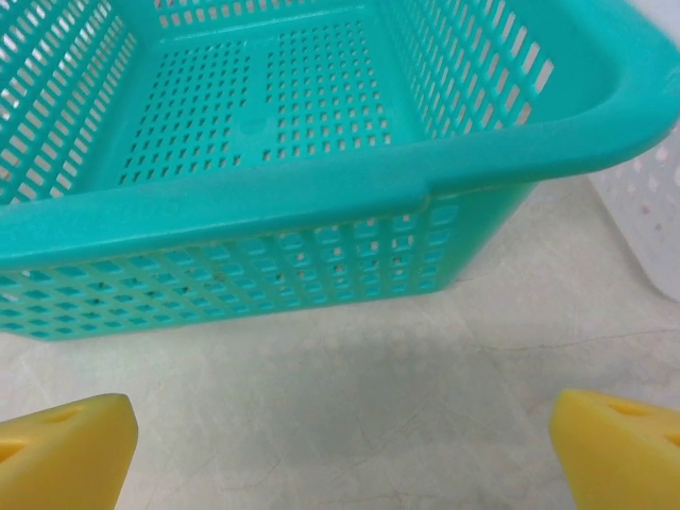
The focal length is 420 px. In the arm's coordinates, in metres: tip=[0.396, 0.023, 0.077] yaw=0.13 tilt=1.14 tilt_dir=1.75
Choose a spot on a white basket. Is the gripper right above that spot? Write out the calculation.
White basket: at (639, 190)
Spot straight below the gripper: (360, 477)
Error right in the image: about 0.111 m
Error up in the image: about 0.087 m
Image right, in the arm's axes = (cos(yaw), sin(yaw)) = (cos(0.13), sin(0.13)) = (0.992, 0.130)
Image up, in the arm's axes = (-sin(yaw), cos(yaw)) = (-0.130, 0.992)
Move = error right * image right + error up * image up = 0.111 * (0.992, 0.130) + 0.087 * (-0.130, 0.992) = (0.099, 0.101) m
Target = tip + move = (0.396, 0.023) + (0.099, 0.101) = (0.495, 0.124) m
Length of the move = sqrt(0.099^2 + 0.101^2) = 0.141 m
Lined up (within 0.02 m)? 0.141 >= 0.02, so no
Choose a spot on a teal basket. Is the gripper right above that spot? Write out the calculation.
Teal basket: at (214, 159)
Spot straight below the gripper: (360, 477)
Error right in the image: about -0.080 m
Error up in the image: about 0.172 m
Image right, in the arm's axes = (cos(yaw), sin(yaw)) = (cos(0.13), sin(0.13)) = (0.992, 0.130)
Image up, in the arm's axes = (-sin(yaw), cos(yaw)) = (-0.130, 0.992)
Move = error right * image right + error up * image up = -0.080 * (0.992, 0.130) + 0.172 * (-0.130, 0.992) = (-0.102, 0.160) m
Target = tip + move = (0.396, 0.023) + (-0.102, 0.160) = (0.294, 0.183) m
Length of the move = sqrt((-0.102)^2 + 0.160^2) = 0.190 m
Lined up (within 0.02 m)? 0.190 >= 0.02, so no
